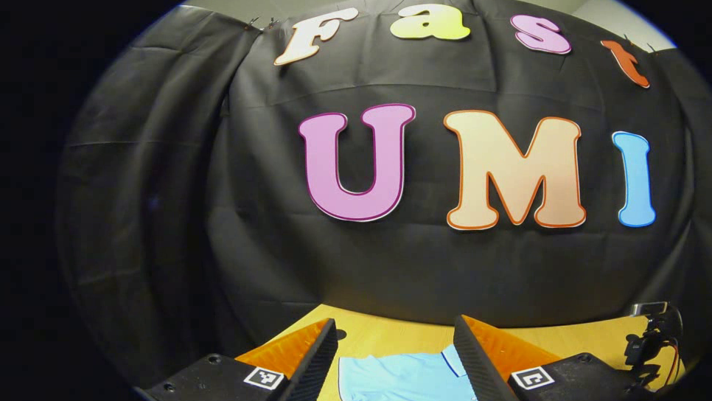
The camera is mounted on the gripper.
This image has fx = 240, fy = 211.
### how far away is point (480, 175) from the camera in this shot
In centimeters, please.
Approximately 42.8 cm.

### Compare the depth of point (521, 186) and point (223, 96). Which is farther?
Point (223, 96).

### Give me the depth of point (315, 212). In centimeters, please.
Approximately 61.8 cm.

